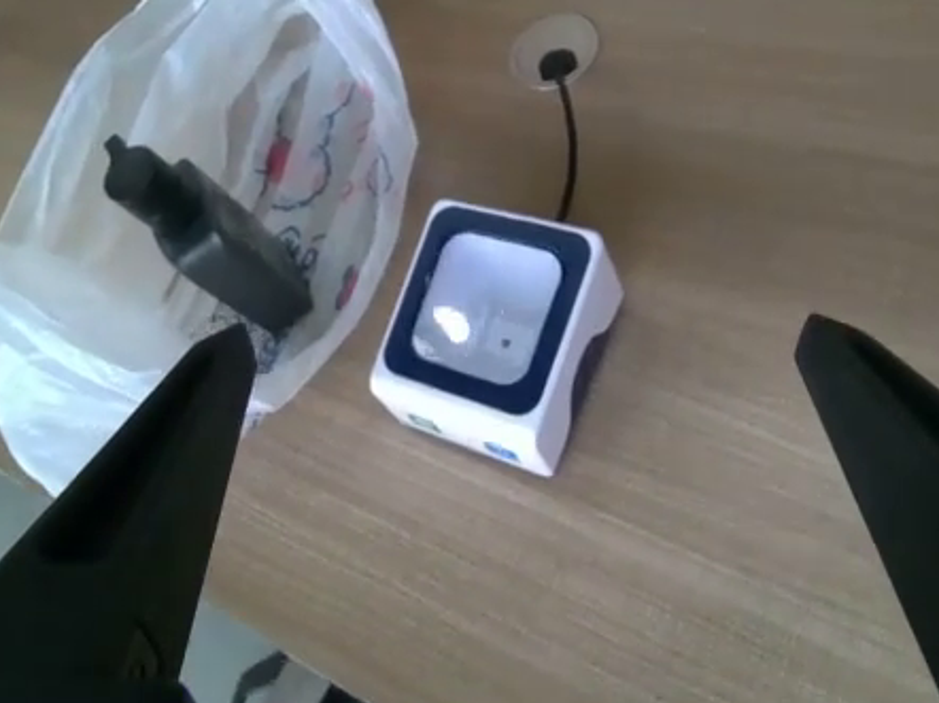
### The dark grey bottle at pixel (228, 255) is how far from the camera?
37.0 centimeters

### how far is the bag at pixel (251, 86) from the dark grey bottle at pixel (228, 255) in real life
19.8 centimeters

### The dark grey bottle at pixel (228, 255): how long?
14.0 centimeters

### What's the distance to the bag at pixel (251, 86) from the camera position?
50.0 centimeters

